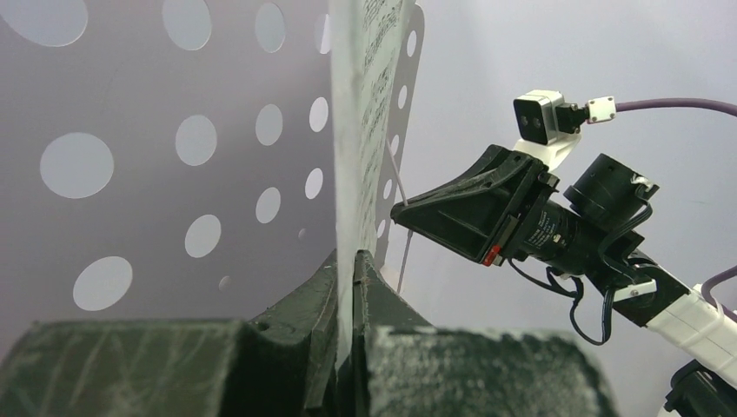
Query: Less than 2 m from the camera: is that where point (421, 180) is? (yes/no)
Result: yes
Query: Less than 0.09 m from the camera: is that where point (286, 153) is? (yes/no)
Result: no
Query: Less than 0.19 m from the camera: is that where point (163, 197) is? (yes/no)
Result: yes
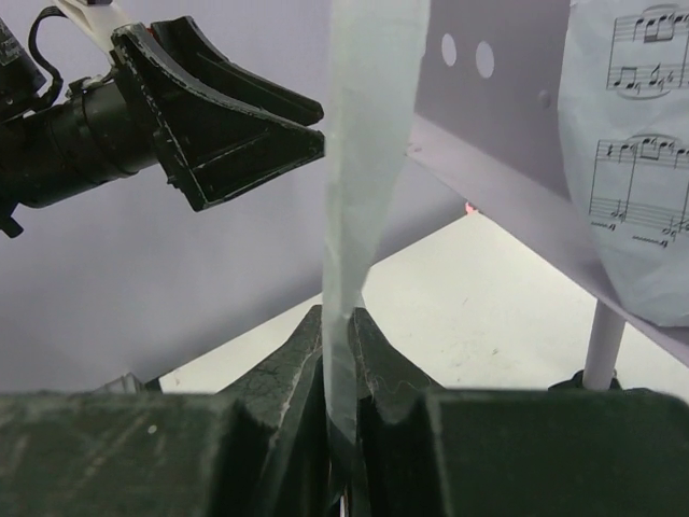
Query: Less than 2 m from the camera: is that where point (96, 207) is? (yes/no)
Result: yes
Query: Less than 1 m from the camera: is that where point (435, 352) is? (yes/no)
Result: yes
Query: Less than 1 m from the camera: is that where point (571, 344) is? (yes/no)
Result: yes
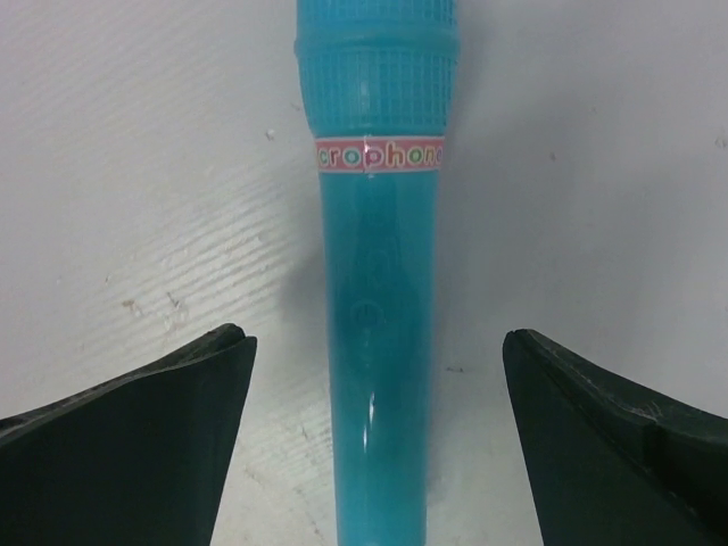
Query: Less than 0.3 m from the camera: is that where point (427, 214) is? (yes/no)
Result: yes
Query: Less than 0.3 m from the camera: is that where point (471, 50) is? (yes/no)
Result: yes
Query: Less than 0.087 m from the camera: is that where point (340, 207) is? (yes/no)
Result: no
